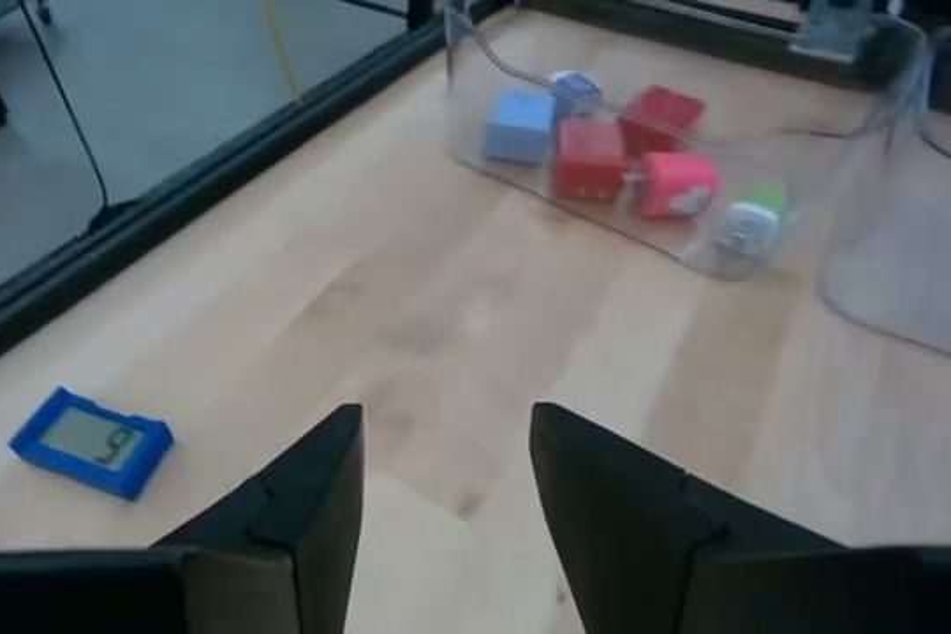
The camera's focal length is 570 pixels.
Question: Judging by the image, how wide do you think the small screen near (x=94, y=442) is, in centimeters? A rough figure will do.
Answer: Approx. 3 centimeters

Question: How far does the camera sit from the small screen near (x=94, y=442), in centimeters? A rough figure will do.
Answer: Approx. 27 centimeters

